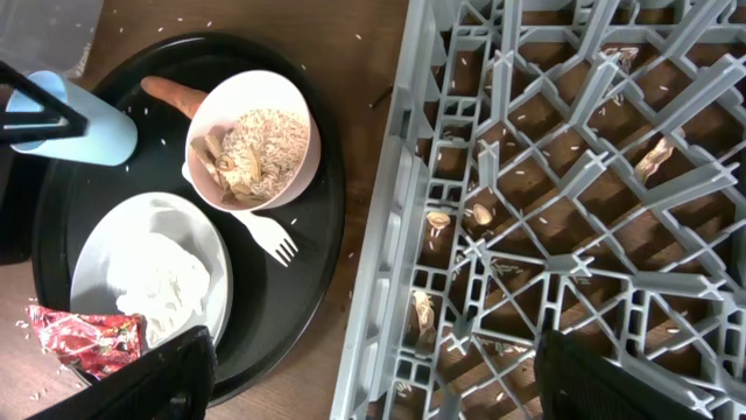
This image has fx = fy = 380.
Seen from the wrist camera, is moving the red wrapper toward the round black tray at pixel (315,292) a move to the right or to the left? right
Looking at this image, if the gripper moves 0.1 m forward, will the fingertips travel beyond the round black tray at pixel (315,292)? (Y/N) N
